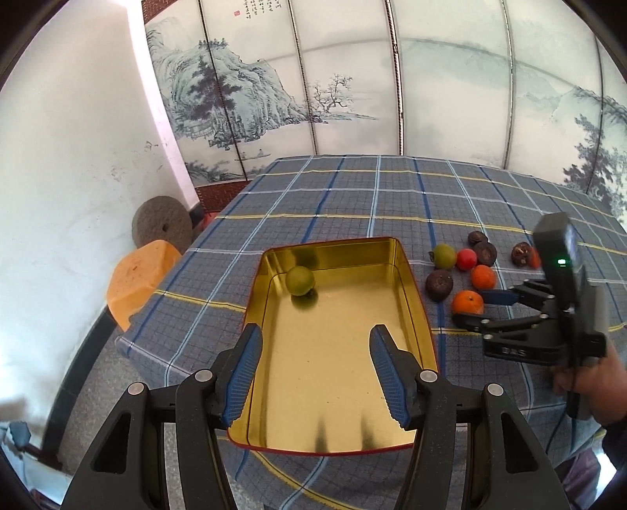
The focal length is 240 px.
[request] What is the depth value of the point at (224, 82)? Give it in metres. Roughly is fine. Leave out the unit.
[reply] 1.00
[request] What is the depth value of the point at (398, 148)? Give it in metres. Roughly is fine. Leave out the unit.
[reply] 0.91
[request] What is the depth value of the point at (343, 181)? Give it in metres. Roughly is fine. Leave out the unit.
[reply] 0.54
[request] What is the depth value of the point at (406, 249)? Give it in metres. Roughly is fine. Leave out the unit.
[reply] 0.34
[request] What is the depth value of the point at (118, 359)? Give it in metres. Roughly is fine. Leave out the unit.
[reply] 0.95
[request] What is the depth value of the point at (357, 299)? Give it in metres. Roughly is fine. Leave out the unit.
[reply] 0.29
